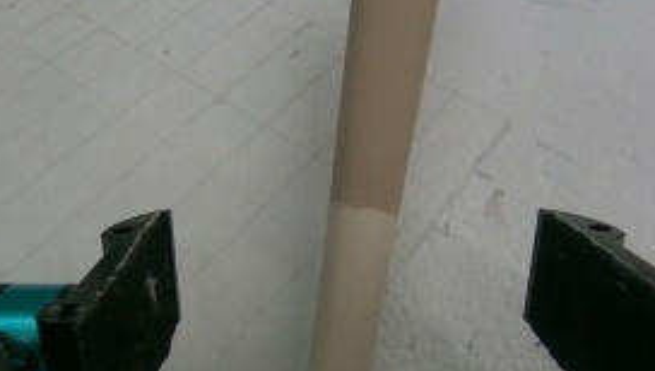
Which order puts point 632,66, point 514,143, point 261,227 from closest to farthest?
1. point 261,227
2. point 514,143
3. point 632,66

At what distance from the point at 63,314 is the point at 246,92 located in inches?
4.61

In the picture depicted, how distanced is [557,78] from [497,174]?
1.92 inches

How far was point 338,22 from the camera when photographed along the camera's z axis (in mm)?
193

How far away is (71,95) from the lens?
168mm

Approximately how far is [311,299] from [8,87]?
12.5 centimetres

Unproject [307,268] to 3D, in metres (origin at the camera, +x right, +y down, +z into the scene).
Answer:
(-0.005, 0.021, 0.133)

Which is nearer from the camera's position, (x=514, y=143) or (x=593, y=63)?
(x=514, y=143)

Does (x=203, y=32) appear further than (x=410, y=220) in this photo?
Yes

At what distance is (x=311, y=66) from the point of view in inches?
7.03

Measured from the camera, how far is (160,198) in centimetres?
14.4

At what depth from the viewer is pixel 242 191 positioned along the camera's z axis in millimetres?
147

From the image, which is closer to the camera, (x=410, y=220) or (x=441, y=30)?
(x=410, y=220)

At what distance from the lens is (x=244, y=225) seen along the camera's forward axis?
14.0cm

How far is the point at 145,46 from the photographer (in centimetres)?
18.2

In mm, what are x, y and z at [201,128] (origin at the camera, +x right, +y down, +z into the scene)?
(-39, -17, 160)

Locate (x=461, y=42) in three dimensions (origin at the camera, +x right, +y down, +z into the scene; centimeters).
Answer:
(4.6, -5.0, 18.9)

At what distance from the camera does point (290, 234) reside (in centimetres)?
13.9

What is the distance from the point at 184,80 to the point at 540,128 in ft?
0.37

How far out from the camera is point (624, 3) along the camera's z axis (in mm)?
204

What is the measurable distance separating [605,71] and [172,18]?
0.496 ft

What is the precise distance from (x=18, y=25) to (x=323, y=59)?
11.2 centimetres

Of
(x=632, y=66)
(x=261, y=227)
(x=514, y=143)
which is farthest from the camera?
(x=632, y=66)
